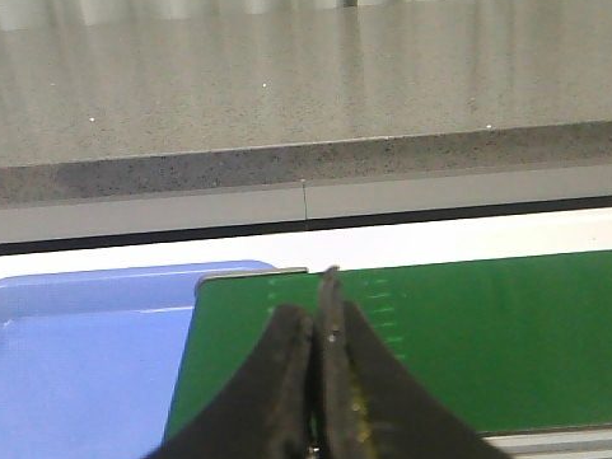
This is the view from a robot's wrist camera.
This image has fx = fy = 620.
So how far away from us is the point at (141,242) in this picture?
It's 0.629 meters away.
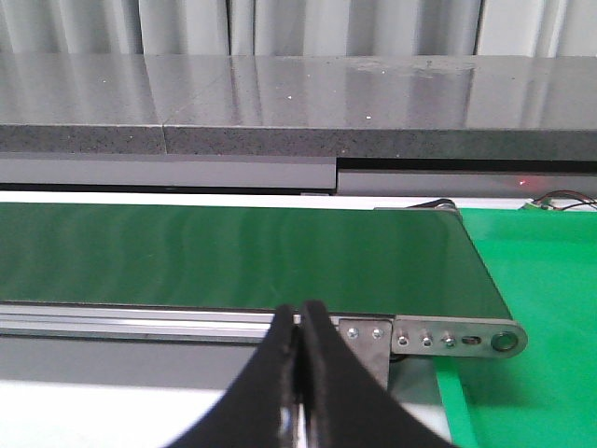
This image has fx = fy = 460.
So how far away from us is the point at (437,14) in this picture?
It's 1.071 meters away.
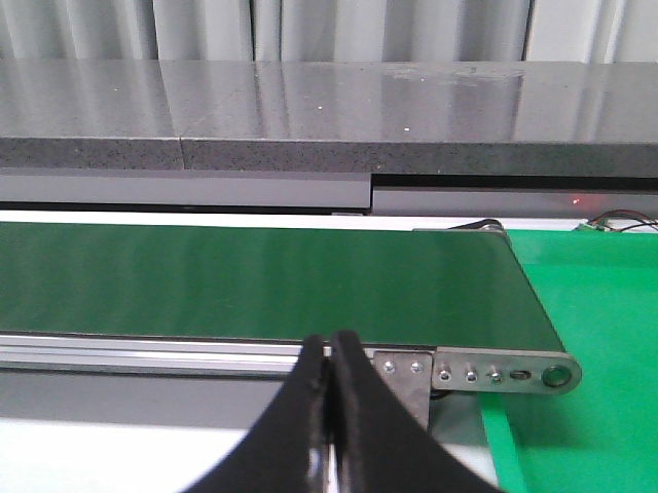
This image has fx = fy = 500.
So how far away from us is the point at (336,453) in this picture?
It's 0.095 meters away.
